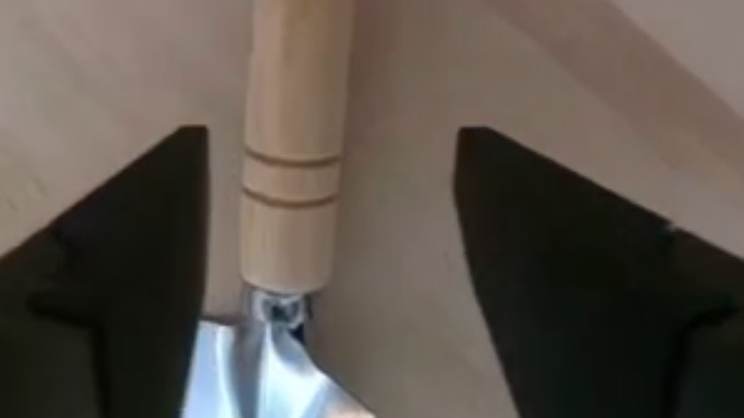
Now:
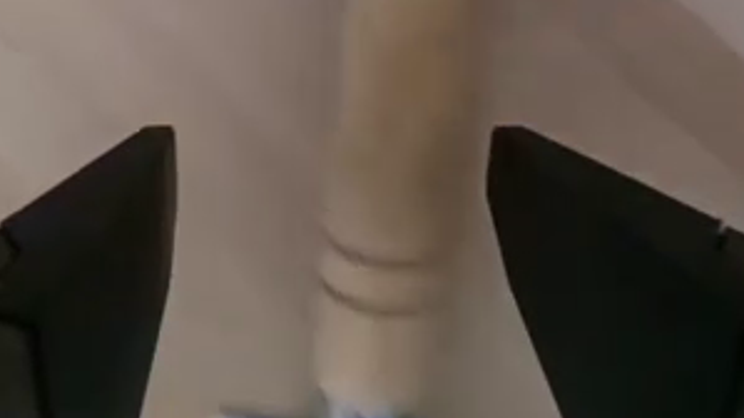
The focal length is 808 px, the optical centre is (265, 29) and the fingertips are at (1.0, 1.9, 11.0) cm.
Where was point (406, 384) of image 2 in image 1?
[313, 269]
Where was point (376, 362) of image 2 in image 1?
[288, 251]
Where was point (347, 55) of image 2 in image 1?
out of view
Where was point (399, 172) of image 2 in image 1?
[302, 88]
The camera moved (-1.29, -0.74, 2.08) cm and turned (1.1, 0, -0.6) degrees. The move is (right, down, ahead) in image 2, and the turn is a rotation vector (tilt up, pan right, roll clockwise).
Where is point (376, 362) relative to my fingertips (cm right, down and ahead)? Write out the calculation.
In image 1: (288, 251)
Lens distortion: small
With the camera's turn undone = (288, 251) rotated by (-1.1, 0, 0.6) degrees = (286, 268)
Parallax in y = 268 - 362 = -94 px
Pixels from centre = 268 - 29 = 239 px
Depth = (focal length * move down - pixels from centre * move ahead) / parallax = (808 * (-0.74) - 239 * 2.08) / (-94) = (-597.92 - 497.12) / (-94) = -1095.04 / (-94) = 11.6 cm
Right of the camera = (x - centre x) * depth / focal length = (376 - 265) * 11.6 / 808 = 1.6 cm
Down from the camera = (y - centre y) * depth / focal length = (362 - 29) * 11.6 / 808 = 4.8 cm
Offset = (right, down, depth) - fingertips = (1.6, 4.8, 11.6) - (1.0, 1.9, 11.0) = (0.6, 2.9, 0.6) cm
Would the fingertips close on that exact spot? no
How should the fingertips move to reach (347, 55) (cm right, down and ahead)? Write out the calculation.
In image 1: out of view, so can't triangulate
Depth by eye: about 12.8 cm
Right of the camera = (x - centre x) * depth / focal length = (347 - 265) * 12.8 / 808 = 1.3 cm
Down from the camera = (y - centre y) * depth / focal length = (55 - 29) * 12.8 / 808 = 0.4 cm
Offset = (right, down, depth) - fingertips = (1.3, 0.4, 12.8) - (1.0, 1.9, 11.0) = (0.3, -1.5, 1.8) cm
Would the fingertips close on that exact spot? no
